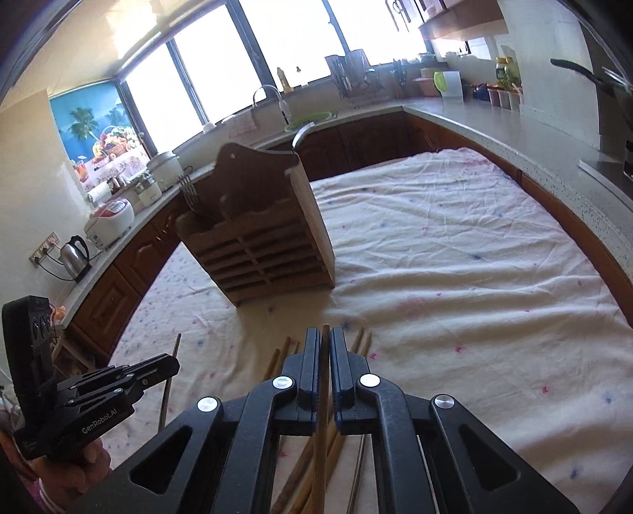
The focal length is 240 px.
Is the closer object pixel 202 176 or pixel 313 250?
pixel 313 250

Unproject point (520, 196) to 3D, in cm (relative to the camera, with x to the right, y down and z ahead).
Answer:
(31.1, -11.7, 27.2)

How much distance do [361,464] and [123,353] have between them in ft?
1.415

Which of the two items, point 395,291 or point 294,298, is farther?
point 294,298

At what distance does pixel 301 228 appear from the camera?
22.8 cm

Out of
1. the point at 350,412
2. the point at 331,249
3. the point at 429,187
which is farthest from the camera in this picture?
the point at 429,187

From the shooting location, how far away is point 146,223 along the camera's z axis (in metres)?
1.063

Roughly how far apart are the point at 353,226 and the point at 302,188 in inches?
5.70

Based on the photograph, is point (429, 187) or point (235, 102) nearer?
point (429, 187)

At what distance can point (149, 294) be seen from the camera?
442 mm

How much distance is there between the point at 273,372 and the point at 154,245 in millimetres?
1264

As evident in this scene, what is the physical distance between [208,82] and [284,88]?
0.755 m

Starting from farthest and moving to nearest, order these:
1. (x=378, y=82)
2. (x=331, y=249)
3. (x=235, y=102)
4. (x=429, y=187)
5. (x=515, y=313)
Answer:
1. (x=235, y=102)
2. (x=378, y=82)
3. (x=429, y=187)
4. (x=331, y=249)
5. (x=515, y=313)

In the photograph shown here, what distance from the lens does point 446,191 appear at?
344 mm

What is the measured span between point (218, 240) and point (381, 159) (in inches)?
45.56

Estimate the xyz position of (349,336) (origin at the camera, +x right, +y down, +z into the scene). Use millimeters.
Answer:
(26, 60, 220)

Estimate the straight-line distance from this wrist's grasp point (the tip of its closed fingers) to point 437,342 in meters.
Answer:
0.114

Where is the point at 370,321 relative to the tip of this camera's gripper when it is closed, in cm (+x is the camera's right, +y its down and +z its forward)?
(4.5, 1.0, 9.5)

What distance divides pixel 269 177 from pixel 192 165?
6.582 ft

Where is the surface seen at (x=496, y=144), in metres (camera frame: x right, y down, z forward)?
(0.339, -0.245, 0.333)

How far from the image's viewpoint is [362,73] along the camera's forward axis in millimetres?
1098

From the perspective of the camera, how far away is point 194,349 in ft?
0.893

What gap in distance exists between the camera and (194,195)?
26.1 cm

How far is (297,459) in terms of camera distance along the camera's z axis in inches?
5.76

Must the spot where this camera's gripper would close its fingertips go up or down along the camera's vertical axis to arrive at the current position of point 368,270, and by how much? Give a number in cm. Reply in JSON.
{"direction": "up", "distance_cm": 3.7}

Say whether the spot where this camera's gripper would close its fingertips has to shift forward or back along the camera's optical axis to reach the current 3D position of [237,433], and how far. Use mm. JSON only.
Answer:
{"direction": "back", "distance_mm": 76}

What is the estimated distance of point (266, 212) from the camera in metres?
0.217
